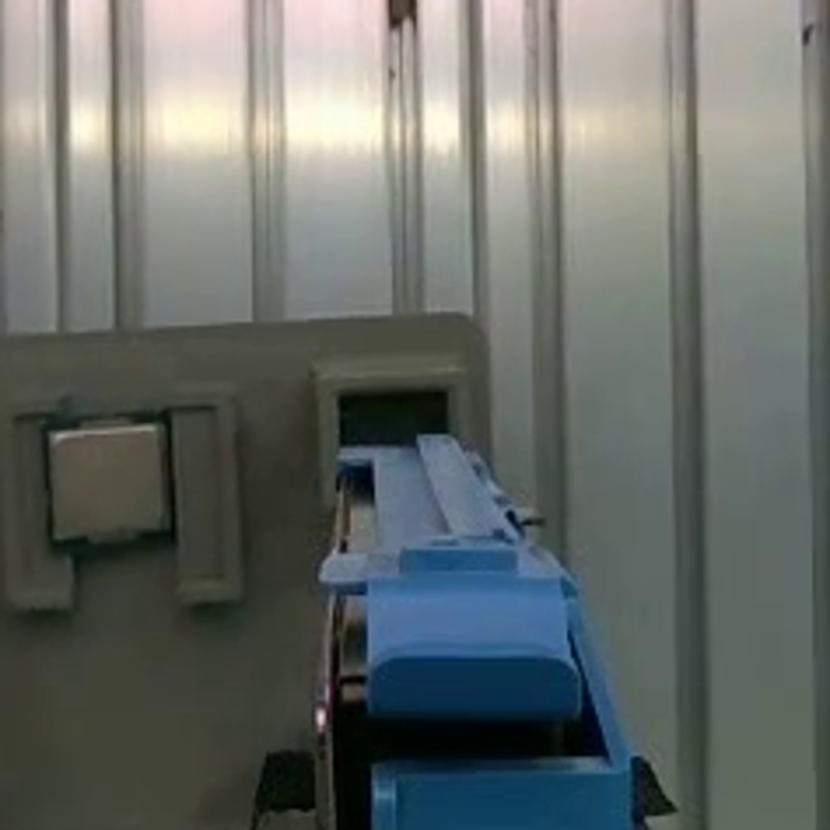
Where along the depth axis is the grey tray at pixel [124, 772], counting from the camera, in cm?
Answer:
about 39.1 cm
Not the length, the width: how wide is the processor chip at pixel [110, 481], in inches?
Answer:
about 1.3 in
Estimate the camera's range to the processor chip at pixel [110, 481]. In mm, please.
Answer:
about 382 mm
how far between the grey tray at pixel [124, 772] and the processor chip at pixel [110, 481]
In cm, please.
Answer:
about 8.4 cm
